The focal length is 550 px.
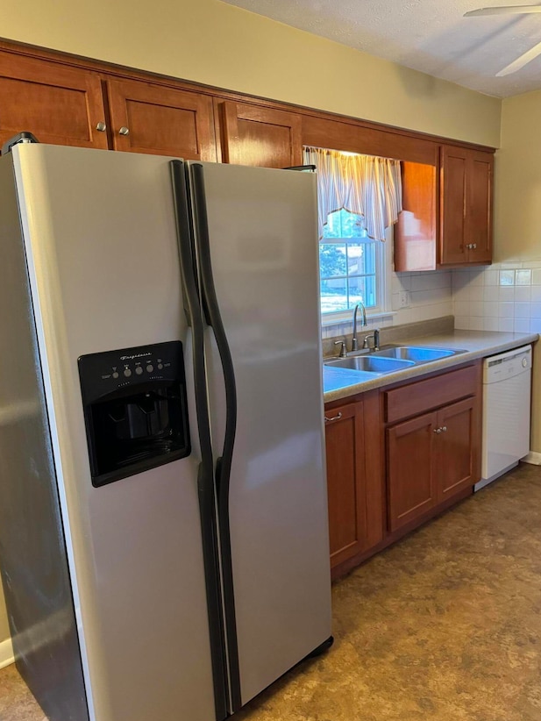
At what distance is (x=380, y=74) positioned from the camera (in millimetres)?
2793

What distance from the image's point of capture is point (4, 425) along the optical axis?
1.75 meters

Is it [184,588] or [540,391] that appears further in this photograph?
[540,391]

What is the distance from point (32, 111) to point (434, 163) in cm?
236

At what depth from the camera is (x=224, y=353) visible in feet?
5.17

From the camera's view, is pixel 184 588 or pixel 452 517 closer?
pixel 184 588

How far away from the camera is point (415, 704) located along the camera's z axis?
188 cm

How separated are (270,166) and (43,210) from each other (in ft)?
4.22

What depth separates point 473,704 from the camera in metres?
1.86

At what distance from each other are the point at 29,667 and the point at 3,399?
1.01 m

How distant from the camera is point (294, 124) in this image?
2419 mm

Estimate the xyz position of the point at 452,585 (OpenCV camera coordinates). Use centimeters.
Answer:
(84, 104, 254)

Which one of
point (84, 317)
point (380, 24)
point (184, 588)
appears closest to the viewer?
point (84, 317)

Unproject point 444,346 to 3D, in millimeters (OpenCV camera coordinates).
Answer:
(1064, -83, 3359)

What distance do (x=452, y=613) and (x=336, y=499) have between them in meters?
0.68

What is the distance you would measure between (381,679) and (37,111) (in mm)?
2252

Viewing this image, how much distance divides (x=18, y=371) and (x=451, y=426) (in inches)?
92.2

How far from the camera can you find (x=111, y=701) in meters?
1.48

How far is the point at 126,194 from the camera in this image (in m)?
1.39

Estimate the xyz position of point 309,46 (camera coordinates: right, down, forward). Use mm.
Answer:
(174, -1384, 2435)

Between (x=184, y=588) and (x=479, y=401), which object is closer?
(x=184, y=588)

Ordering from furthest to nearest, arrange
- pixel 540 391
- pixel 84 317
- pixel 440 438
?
pixel 540 391 > pixel 440 438 > pixel 84 317

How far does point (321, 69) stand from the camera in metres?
2.50
